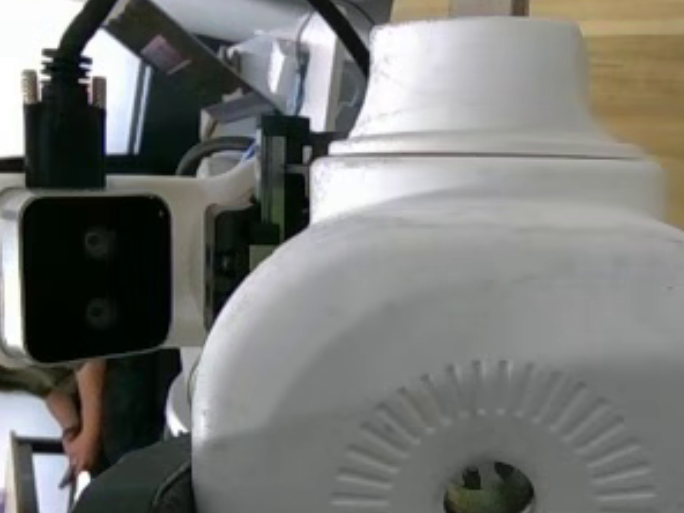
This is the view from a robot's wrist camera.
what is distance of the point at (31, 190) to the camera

21.3 cm

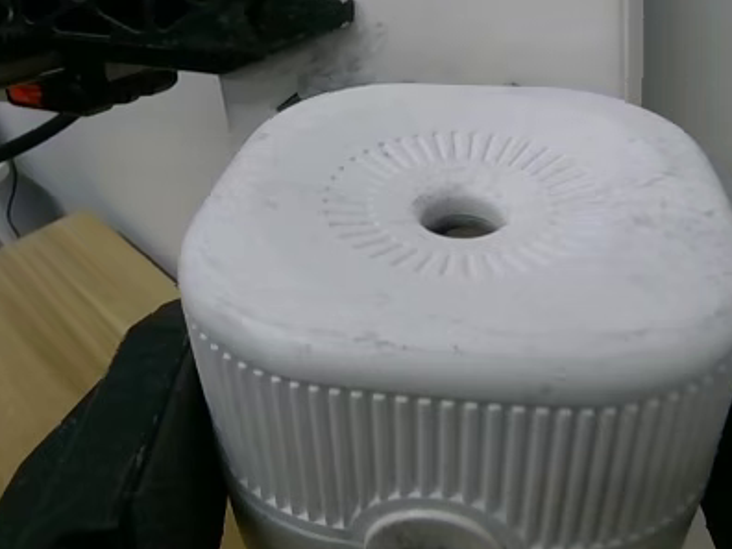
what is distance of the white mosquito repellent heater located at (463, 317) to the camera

6.1 cm

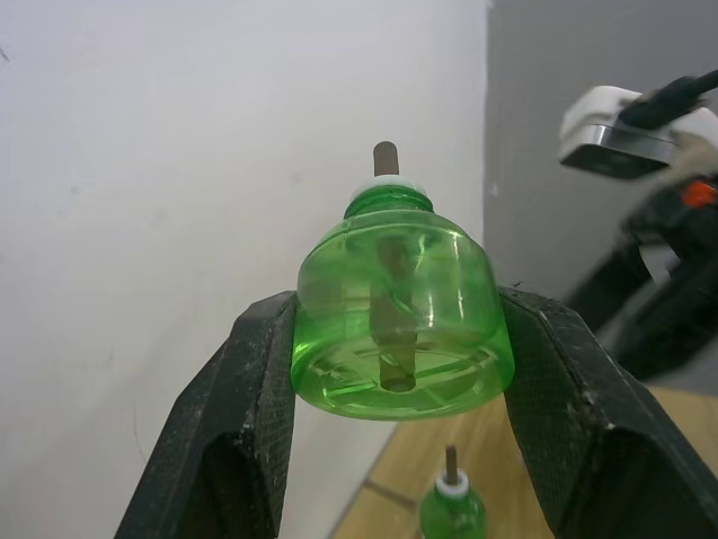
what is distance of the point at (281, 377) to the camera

7.8 cm

